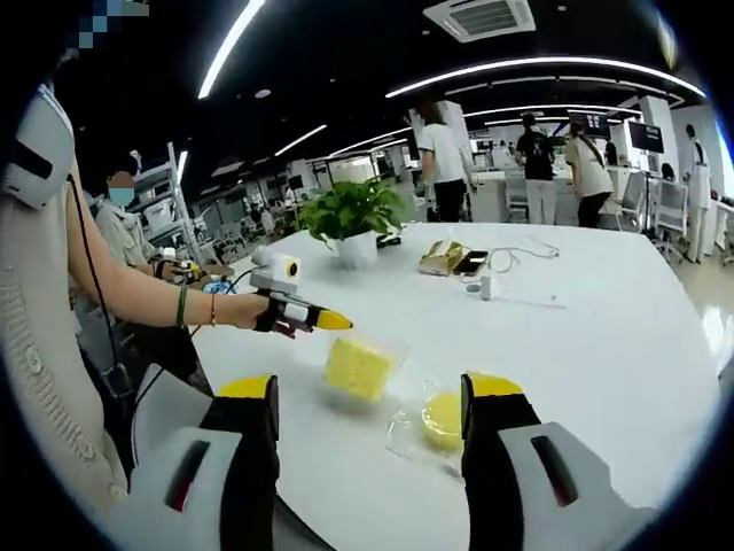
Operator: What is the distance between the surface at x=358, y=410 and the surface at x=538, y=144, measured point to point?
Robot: 293 centimetres
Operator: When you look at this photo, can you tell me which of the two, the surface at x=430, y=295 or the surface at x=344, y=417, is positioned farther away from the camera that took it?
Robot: the surface at x=430, y=295
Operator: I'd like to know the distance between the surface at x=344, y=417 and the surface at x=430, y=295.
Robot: 38 centimetres
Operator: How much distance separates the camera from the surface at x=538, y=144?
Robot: 189 centimetres
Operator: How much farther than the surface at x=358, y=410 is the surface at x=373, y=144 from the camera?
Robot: 492 centimetres
